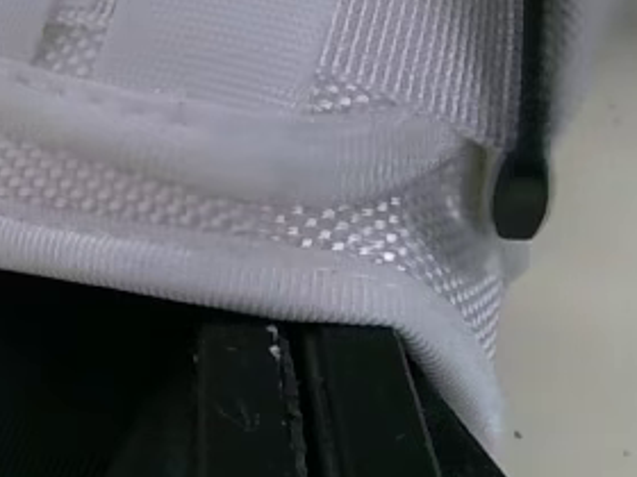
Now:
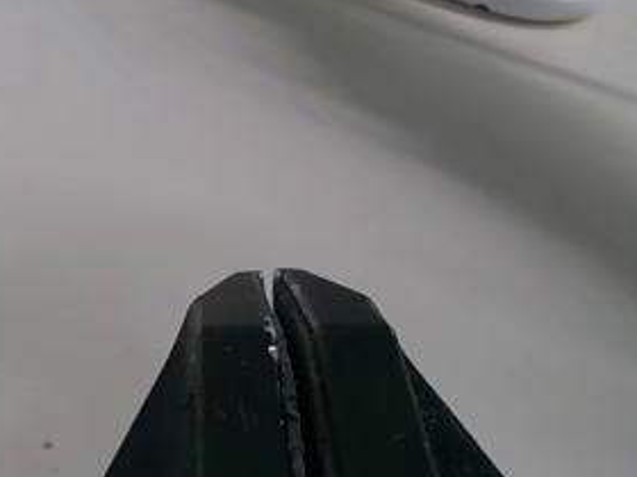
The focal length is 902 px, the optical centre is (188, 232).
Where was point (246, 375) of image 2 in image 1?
on the gripper
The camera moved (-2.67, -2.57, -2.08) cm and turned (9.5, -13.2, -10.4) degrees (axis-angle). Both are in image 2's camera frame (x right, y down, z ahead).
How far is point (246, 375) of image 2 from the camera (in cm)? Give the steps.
In image 1: it moves with the camera, so can't triangulate
Estimated depth ≈ 7.1 cm
